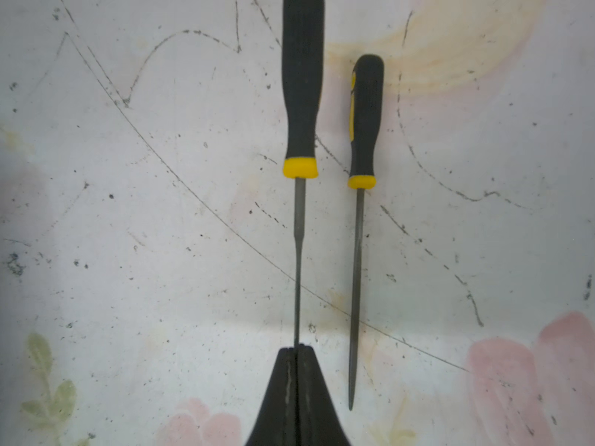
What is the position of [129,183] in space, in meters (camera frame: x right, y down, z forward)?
(-0.099, -0.022, 0.145)

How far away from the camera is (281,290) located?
5.61 inches

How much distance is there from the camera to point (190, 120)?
0.14 m

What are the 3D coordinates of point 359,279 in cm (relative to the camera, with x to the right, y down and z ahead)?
(3.3, 2.8, 13.7)

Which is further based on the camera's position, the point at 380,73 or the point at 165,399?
the point at 165,399

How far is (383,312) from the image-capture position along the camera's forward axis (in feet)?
0.46

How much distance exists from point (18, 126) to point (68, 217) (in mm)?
61

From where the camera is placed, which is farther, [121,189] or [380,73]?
[121,189]

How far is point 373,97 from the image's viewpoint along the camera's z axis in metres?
0.12

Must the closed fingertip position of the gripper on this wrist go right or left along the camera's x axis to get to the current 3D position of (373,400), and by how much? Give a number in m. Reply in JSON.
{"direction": "right", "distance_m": 0.043}

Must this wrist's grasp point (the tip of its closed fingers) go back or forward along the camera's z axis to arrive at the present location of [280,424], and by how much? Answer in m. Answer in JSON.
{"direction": "back", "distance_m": 0.035}

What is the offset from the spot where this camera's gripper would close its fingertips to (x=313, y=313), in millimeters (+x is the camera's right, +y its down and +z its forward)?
(10, -1, 46)

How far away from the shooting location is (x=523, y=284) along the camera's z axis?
13.8 centimetres

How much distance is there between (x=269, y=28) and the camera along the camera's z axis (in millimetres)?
141

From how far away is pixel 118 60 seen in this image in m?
0.14

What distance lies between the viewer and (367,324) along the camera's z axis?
14.1 centimetres

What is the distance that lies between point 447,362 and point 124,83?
237mm

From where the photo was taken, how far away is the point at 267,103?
142mm

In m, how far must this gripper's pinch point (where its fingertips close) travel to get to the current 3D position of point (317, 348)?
0.05

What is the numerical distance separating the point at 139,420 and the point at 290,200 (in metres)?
0.15

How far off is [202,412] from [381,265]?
12.9 centimetres

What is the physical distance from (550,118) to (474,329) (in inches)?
4.52

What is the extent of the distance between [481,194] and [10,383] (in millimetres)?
293

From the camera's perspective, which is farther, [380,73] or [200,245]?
[200,245]

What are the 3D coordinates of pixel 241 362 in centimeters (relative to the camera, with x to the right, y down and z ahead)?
(-3.2, 7.4, 14.3)
